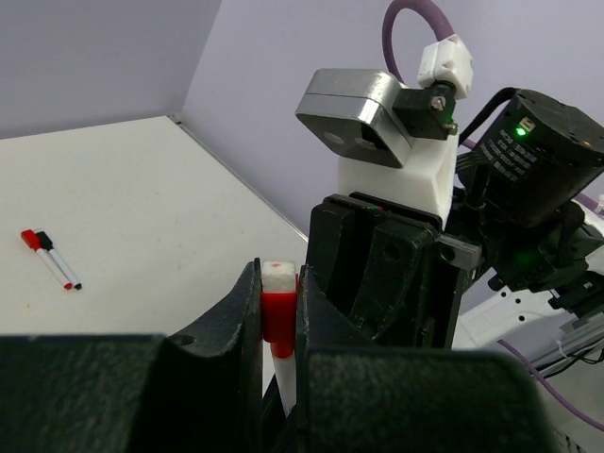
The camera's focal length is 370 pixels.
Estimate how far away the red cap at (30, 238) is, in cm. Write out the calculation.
Real size ≈ 3.4 cm
Edge pixels: (23, 231), (40, 248)
Apparent size = √((40 - 23)² + (248 - 231)²) = 24 px
Distance = focal length × real size / apparent size = 370 × 3.4 / 24 = 52.4 cm
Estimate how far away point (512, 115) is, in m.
0.186
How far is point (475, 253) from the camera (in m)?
0.149
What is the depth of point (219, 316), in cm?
9.0
